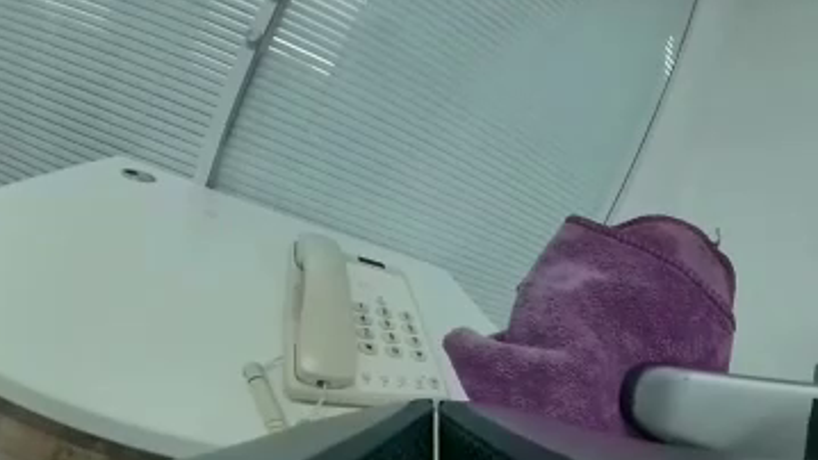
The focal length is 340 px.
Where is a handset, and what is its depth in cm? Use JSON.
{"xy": [317, 306], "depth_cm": 30.5}
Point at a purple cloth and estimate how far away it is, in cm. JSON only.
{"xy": [632, 292], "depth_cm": 11.5}
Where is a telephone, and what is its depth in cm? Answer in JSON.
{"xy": [358, 345], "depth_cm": 31.8}
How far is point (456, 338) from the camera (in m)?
0.142
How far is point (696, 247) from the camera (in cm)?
11.9
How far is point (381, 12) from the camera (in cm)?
67.3
